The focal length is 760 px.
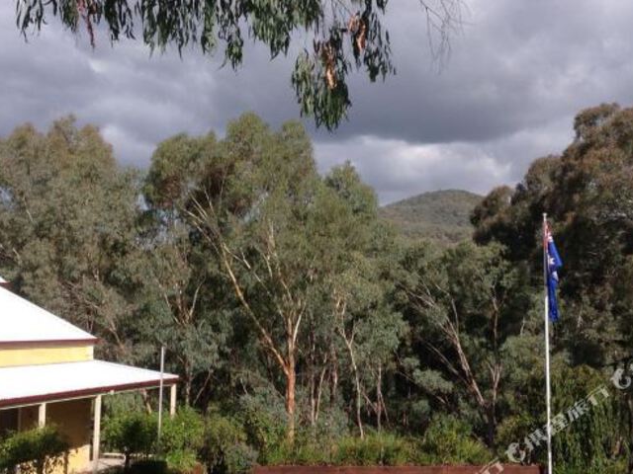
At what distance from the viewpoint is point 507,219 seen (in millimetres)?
30519

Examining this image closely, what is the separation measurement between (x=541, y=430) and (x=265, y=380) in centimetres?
1403

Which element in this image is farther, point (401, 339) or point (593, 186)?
point (401, 339)

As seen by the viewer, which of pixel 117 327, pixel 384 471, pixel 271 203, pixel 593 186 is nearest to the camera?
pixel 384 471

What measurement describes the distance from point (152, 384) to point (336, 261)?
768 cm

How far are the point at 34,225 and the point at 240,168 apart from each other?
9.77 metres

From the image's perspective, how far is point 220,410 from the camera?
2851 cm

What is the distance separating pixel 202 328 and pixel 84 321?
463 cm

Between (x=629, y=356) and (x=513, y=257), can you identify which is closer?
(x=629, y=356)

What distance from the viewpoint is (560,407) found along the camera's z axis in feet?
50.9

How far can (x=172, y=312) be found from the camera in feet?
95.5

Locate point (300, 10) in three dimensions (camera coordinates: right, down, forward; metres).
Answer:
(-0.14, -1.99, 6.67)

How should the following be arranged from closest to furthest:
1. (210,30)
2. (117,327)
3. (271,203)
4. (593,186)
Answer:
(210,30)
(593,186)
(271,203)
(117,327)

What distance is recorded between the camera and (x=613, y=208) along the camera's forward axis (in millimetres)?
19846

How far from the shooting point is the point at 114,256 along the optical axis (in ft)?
96.6

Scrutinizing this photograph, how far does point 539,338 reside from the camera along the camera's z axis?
86.1ft

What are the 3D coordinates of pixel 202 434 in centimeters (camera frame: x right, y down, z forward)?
(-291, 506, 1945)

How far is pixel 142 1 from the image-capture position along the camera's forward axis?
22.9 ft

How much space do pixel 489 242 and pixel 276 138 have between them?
32.3ft

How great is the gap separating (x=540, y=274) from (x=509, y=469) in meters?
13.7

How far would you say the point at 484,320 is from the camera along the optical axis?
28951 mm

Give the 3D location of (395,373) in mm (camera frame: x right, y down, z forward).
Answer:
(3199, 5574, 30945)

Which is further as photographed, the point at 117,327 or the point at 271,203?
the point at 117,327
